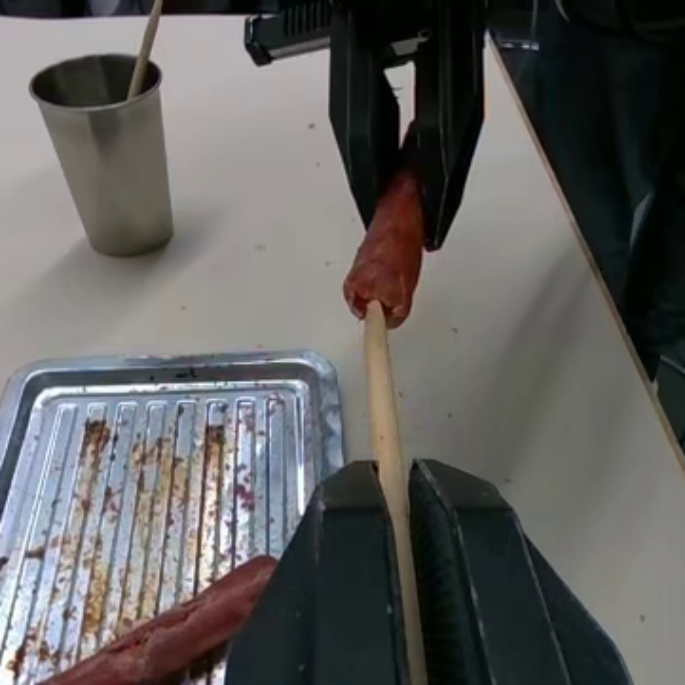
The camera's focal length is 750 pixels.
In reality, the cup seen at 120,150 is 5.5 centimeters wide.
